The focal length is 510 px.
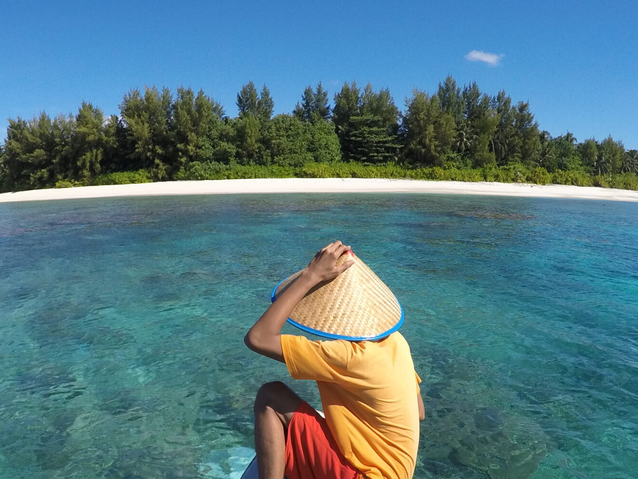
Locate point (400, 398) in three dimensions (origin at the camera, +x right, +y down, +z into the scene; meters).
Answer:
(0.35, 0.73, 2.30)

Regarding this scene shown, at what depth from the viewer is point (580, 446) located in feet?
17.3

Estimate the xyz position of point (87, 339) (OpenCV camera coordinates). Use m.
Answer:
(-3.76, 1.61, 7.70)

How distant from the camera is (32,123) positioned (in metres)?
48.3

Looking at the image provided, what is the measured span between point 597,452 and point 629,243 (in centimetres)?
1781

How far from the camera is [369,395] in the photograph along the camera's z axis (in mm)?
2226

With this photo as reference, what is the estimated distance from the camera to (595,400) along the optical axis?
250 inches

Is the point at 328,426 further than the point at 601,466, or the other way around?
the point at 601,466

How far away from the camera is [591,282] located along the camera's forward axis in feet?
42.9

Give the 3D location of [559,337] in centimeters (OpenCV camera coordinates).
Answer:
(383, 165, 867)

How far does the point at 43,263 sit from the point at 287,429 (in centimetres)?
1395

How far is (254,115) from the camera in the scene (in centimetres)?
5022

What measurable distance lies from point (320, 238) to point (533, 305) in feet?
27.4

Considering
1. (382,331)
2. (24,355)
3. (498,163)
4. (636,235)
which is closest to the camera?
(382,331)

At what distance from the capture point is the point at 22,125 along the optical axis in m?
48.5

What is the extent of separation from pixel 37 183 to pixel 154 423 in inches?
2027

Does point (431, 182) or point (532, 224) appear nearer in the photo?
point (532, 224)

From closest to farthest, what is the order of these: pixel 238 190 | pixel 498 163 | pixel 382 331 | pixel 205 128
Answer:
pixel 382 331
pixel 238 190
pixel 205 128
pixel 498 163

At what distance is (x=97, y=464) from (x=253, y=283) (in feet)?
23.3

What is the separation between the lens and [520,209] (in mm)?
31516

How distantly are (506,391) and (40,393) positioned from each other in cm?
578

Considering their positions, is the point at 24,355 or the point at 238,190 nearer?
the point at 24,355

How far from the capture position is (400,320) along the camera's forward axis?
2201 millimetres
